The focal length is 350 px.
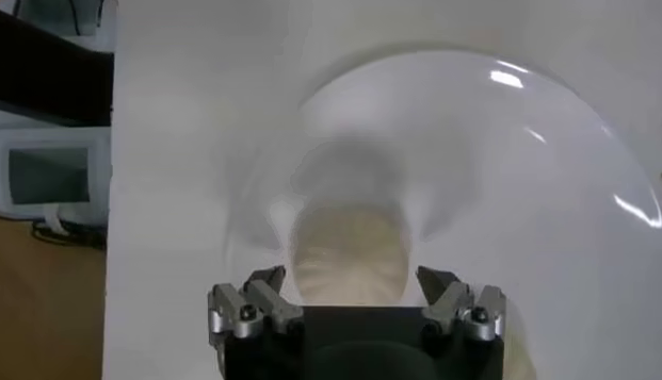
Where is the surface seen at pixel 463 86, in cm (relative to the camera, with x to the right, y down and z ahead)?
(10.0, -7.8, 26.5)

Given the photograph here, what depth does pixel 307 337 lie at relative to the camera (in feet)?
0.474

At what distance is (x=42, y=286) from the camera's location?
0.983 meters

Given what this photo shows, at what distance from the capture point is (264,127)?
28.0 cm

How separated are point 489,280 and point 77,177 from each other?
85.8cm

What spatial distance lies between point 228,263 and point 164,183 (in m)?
0.085

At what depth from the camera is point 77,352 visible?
3.159 ft

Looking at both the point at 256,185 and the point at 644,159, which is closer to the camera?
the point at 256,185

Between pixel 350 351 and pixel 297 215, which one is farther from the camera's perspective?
pixel 297 215

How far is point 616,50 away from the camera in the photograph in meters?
0.294

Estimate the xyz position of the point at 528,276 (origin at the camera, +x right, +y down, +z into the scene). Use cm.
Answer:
(15.1, 6.6, 26.6)

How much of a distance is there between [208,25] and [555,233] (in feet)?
1.061

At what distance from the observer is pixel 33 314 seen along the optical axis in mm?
974

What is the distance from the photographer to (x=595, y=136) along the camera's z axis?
260mm

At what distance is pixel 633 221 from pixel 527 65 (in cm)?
14.6

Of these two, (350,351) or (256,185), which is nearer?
(350,351)

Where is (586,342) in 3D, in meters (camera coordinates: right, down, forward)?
(0.192, 0.114, 0.259)

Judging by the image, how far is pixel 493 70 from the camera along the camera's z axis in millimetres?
262

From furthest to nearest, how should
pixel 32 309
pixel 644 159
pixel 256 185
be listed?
pixel 32 309, pixel 644 159, pixel 256 185

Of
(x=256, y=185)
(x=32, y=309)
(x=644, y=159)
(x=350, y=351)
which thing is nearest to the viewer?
(x=350, y=351)

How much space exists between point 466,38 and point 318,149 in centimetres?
15.8

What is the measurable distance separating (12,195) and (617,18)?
3.501 feet

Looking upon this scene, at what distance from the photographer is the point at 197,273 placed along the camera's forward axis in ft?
0.872
